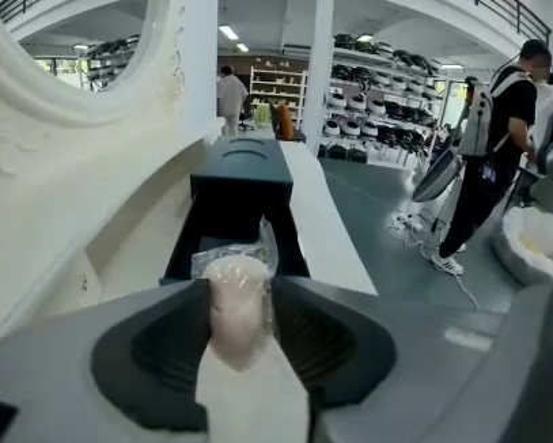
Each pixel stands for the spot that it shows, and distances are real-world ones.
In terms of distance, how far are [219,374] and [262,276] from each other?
120 millimetres

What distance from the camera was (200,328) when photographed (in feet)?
0.351

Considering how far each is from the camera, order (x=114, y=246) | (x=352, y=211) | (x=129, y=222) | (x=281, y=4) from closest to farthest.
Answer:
1. (x=114, y=246)
2. (x=129, y=222)
3. (x=352, y=211)
4. (x=281, y=4)

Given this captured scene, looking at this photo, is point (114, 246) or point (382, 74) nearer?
point (114, 246)

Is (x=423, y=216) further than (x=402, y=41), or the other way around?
(x=402, y=41)

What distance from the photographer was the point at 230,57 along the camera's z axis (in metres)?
3.942

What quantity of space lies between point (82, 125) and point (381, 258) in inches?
69.91

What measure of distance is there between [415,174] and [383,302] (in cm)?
397.3

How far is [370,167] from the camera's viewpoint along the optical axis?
318.4 cm

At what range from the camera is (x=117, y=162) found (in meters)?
0.244

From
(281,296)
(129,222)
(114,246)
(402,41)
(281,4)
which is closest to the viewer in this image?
(281,296)

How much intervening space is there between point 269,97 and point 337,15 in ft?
7.457

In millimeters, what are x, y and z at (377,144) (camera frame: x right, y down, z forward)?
(1734, -1222, 3238)

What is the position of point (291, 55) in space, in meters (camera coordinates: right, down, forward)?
(0.533, -3.909, 3.973)

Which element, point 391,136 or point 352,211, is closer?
point 352,211

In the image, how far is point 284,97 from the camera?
4268mm

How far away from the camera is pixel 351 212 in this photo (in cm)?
200.8

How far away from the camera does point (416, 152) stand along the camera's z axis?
3.248 metres

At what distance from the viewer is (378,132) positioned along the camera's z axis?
10.361 feet

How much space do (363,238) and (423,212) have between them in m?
1.068

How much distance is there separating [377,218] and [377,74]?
2344mm

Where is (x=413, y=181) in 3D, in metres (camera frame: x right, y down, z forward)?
(2.121, -0.535, 2.939)

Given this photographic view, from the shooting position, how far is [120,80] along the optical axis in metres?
0.279
